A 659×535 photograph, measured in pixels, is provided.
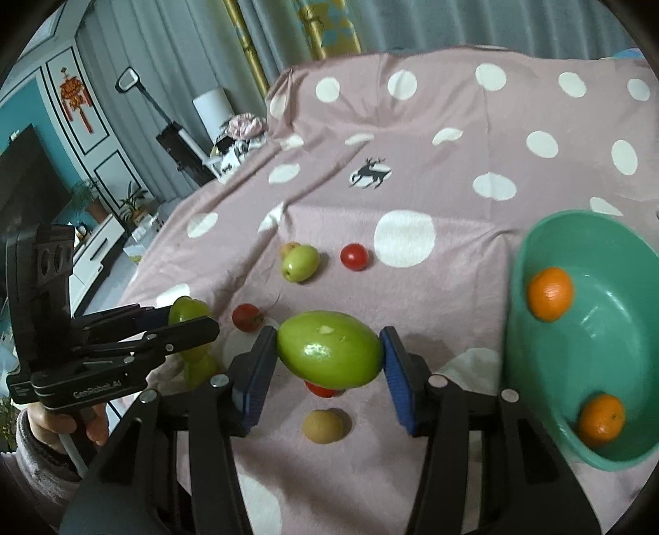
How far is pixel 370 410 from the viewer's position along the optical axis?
0.549ft

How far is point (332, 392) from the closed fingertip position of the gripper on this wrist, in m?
0.073

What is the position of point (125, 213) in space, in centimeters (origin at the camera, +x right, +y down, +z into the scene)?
(-187.4, -50.5, 169.0)

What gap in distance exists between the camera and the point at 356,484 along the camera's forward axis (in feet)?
0.401

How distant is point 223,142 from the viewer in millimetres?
713

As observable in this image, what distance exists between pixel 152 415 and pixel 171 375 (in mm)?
205

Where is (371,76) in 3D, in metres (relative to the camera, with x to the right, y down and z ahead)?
(0.092, -0.439, 0.446)

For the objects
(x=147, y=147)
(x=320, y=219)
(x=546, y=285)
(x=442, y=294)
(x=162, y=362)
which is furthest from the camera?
(x=147, y=147)

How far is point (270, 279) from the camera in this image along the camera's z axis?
29.5cm

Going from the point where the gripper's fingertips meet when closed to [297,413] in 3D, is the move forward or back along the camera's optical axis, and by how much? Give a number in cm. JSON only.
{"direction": "forward", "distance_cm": 5.2}

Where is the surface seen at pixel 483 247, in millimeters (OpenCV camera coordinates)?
(144, -20, 208)

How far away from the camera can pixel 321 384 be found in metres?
0.101

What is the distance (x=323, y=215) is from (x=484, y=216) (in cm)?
20.2

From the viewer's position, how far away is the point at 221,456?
4.3 centimetres

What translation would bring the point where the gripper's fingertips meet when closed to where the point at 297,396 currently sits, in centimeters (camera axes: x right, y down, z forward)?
(-3.0, 7.1, 6.4)

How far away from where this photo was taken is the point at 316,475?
0.444 feet

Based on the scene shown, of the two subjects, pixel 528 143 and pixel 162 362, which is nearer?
pixel 162 362

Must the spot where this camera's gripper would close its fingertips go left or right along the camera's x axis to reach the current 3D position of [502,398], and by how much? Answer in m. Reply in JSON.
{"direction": "right", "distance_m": 0.054}

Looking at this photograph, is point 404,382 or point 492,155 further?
point 492,155

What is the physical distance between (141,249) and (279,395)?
1021 mm

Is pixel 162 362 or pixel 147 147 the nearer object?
pixel 162 362

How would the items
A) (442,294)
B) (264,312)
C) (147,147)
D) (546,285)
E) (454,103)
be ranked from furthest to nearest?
(147,147) > (454,103) > (264,312) > (442,294) > (546,285)

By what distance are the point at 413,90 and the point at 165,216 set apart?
43.41 inches

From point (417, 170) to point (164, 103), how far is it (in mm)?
1710

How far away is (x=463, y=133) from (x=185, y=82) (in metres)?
1.514

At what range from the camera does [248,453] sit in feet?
0.484

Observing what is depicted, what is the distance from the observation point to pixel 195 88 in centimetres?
101.7
